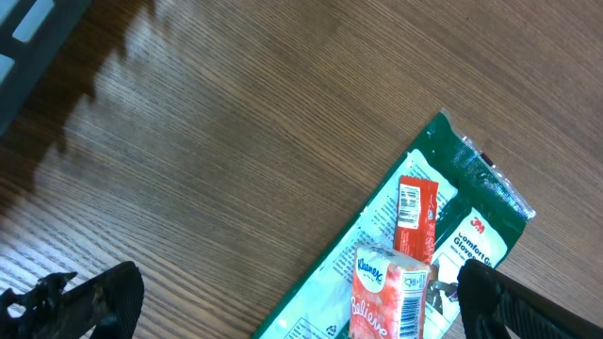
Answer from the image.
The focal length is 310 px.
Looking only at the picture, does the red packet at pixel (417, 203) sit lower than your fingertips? No.
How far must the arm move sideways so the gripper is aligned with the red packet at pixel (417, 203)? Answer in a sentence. The lateral move that lines the hand up with the red packet at pixel (417, 203) is 8.7 cm right.
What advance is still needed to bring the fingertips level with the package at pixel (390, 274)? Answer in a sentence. The fingertips would draw level with the package at pixel (390, 274) after a forward move of 7.1 cm.
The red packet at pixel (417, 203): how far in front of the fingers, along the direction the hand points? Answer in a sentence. Looking down the gripper's axis, the fingertips are behind the red packet at pixel (417, 203) by 12.5 cm.
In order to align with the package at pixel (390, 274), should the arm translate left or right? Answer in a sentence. To reach the package at pixel (390, 274), the hand has to go right.
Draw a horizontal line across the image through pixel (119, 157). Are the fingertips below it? Yes.
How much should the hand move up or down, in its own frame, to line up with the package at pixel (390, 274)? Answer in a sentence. The up/down move of the end effector in its own frame that lines it up with the package at pixel (390, 274) is 6.9 cm down.
